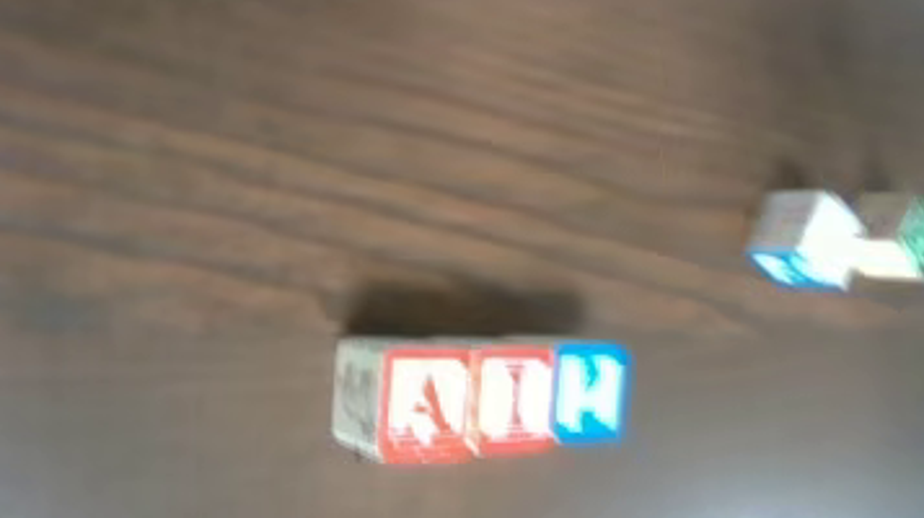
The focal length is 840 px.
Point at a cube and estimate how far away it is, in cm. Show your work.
Location: (806, 234)
Edge pixels: (756, 226), (851, 250)
Apparent size = √((851 − 756)² + (250 − 226)²) = 98 px
Real size ≈ 4.0 cm
Distance from the camera = focal length × real size ÷ apparent size = 840 × 4.0 ÷ 98 = 34.3 cm
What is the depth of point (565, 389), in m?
0.27
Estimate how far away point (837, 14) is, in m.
0.39
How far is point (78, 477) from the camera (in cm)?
21.1
